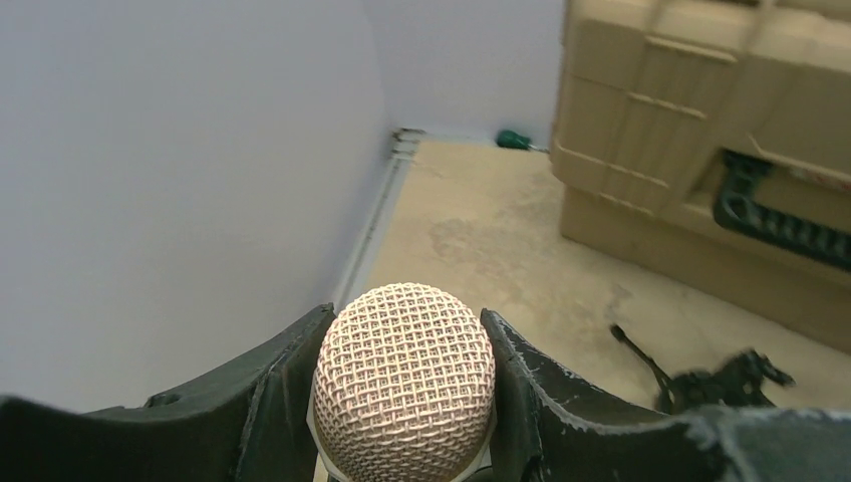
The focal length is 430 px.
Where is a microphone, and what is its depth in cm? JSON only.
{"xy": [399, 409], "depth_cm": 9.3}
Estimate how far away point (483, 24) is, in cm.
61.0
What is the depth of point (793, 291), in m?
0.466
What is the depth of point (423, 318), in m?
0.108
